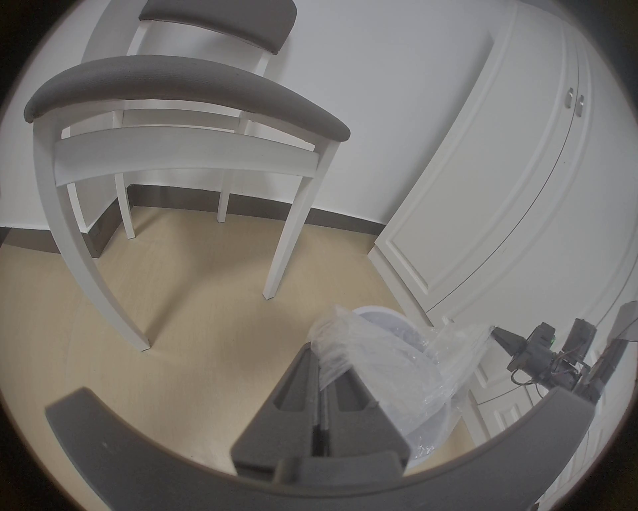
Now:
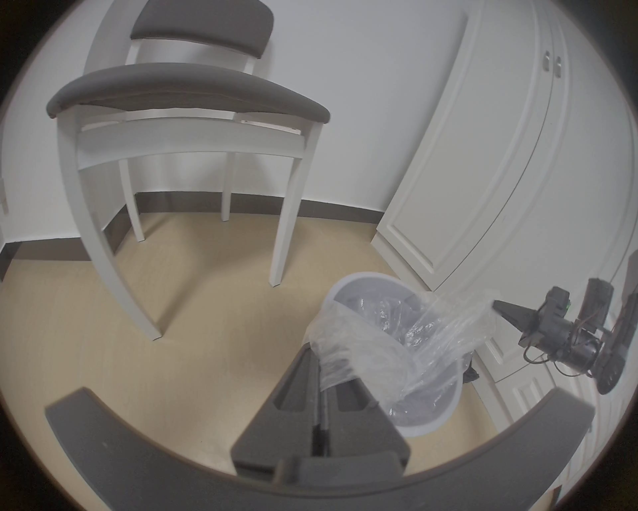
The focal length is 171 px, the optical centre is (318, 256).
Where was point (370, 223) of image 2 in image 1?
[368, 233]
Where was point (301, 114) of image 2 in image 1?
[319, 132]
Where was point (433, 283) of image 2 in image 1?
[426, 304]
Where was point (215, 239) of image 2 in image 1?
[210, 242]
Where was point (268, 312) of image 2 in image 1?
[262, 327]
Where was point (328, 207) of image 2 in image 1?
[328, 215]
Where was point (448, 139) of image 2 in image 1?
[458, 163]
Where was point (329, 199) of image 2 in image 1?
[330, 207]
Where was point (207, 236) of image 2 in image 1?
[201, 238]
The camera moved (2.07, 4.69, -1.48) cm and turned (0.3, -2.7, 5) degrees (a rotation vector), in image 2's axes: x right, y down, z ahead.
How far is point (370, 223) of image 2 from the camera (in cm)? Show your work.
In image 1: (368, 233)
Lens distortion: small
Without the rotation = (368, 233) rotated by (-0.3, 2.7, -5) degrees = (375, 229)
Shift in y = 229 - 223 = 6 px, too small to triangulate
Depth ≈ 109.6 cm
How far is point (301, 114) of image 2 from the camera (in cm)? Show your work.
In image 1: (319, 132)
Lens distortion: too large to triangulate
Depth ≈ 19.7 cm
